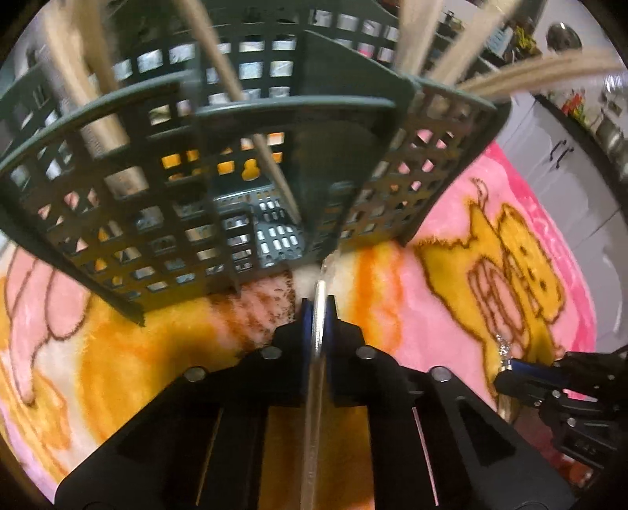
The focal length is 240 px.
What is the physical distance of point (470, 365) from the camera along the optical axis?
11.9 cm

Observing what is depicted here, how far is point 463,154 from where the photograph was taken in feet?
0.29

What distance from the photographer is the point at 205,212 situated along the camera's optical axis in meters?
0.06

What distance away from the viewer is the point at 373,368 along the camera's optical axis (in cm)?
7.0

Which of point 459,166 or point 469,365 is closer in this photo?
point 459,166

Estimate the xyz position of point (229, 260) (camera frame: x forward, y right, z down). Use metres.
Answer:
(0.091, -0.033, 0.004)

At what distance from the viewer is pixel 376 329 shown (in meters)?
0.12

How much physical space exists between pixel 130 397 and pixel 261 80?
171mm

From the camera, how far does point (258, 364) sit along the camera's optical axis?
73mm

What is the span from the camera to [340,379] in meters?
0.07

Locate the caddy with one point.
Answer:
(243, 165)

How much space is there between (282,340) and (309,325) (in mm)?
15

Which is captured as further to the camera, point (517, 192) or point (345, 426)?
point (517, 192)

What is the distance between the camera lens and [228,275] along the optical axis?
0.338 feet

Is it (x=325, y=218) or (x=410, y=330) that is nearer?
(x=325, y=218)

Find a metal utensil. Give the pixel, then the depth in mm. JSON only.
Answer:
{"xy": [316, 353], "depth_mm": 99}

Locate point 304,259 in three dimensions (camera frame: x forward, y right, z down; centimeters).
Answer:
(12.7, -0.5, 0.5)

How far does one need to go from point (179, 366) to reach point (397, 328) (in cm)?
11.6

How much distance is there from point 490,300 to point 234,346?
177mm
